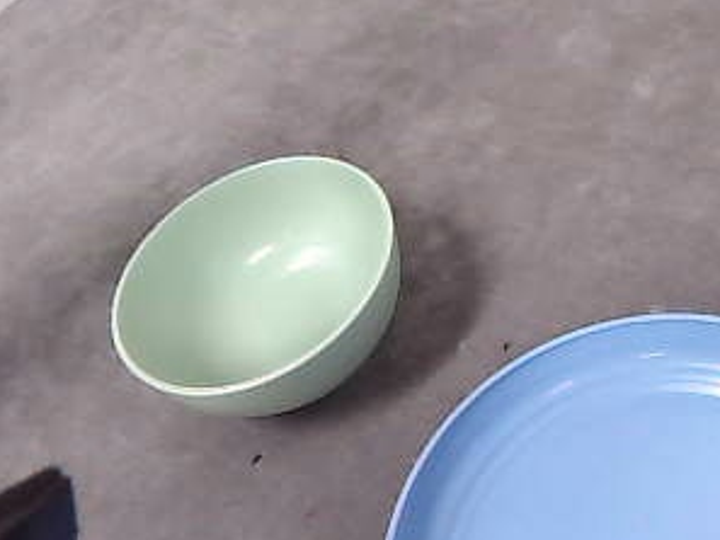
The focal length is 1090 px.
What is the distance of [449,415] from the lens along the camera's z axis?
46.9 centimetres

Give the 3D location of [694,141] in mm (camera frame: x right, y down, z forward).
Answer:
(162, -62, 516)

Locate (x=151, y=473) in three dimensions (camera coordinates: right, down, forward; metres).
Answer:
(-0.094, 0.092, 0.512)

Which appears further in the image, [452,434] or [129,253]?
[129,253]

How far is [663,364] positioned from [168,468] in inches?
8.99

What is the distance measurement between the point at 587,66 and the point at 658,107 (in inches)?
2.22

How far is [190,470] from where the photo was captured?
0.504 m

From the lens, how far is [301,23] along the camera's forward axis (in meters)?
0.706

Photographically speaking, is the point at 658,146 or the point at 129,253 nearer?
the point at 658,146

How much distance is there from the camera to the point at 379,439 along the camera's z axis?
475 millimetres

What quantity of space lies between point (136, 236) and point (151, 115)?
0.342 feet

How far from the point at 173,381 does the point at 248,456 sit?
4.7 cm

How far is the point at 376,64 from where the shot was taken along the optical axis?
64.9 centimetres

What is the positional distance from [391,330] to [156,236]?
127mm

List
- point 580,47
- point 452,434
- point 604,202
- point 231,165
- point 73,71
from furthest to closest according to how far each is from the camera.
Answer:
point 73,71 → point 231,165 → point 580,47 → point 604,202 → point 452,434

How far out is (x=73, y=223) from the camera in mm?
657

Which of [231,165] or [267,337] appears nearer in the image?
[267,337]

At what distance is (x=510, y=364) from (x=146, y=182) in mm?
298

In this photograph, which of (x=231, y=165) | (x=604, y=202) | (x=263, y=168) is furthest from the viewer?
(x=231, y=165)

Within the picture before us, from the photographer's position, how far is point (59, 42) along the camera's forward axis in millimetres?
798

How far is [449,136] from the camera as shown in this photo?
58.6 cm

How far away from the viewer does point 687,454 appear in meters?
0.415

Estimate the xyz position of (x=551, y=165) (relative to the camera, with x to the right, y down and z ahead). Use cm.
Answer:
(9.6, -5.3, 54.2)
